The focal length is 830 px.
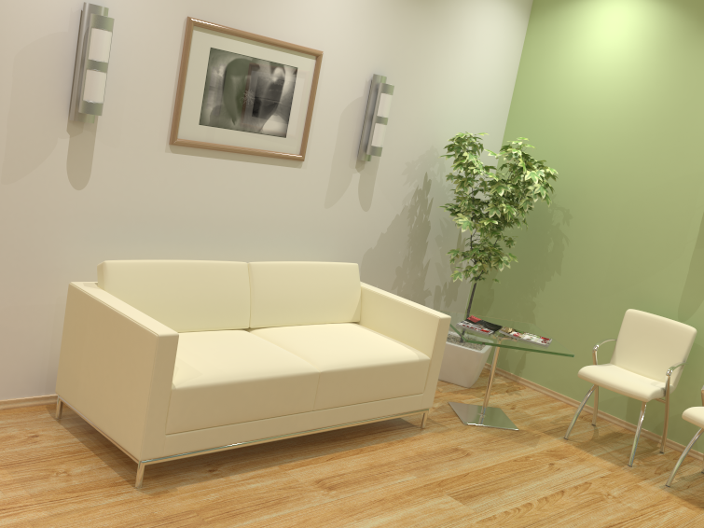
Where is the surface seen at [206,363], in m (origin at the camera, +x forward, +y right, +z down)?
(4.05, -0.71, 0.49)

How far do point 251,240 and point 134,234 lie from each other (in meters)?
0.82

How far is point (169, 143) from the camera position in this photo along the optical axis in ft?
15.2

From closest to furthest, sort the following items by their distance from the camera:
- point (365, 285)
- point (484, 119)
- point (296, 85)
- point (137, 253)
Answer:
point (137, 253), point (296, 85), point (365, 285), point (484, 119)

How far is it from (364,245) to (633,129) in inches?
83.2

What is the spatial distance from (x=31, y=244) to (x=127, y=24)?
4.05 ft

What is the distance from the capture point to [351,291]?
5.39 metres

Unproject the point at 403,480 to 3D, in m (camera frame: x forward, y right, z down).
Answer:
(4.38, 0.27, 1.15)

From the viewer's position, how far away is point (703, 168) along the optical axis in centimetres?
560

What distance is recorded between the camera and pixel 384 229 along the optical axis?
238 inches

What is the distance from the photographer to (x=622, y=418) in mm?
5997

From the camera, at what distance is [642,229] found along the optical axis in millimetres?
5898

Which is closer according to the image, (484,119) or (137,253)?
(137,253)

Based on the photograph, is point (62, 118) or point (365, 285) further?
point (365, 285)

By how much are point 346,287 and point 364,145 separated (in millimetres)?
1007

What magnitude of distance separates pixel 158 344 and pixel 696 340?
377cm

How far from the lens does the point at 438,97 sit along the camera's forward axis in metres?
6.08

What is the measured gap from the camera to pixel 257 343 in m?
4.54

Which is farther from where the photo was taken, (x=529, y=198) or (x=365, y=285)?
(x=529, y=198)

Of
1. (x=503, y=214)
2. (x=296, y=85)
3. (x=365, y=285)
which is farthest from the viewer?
(x=503, y=214)

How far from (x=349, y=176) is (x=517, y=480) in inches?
89.9

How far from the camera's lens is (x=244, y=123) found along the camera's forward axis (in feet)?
16.2

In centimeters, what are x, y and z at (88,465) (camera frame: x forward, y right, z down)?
(389, -124, 95)
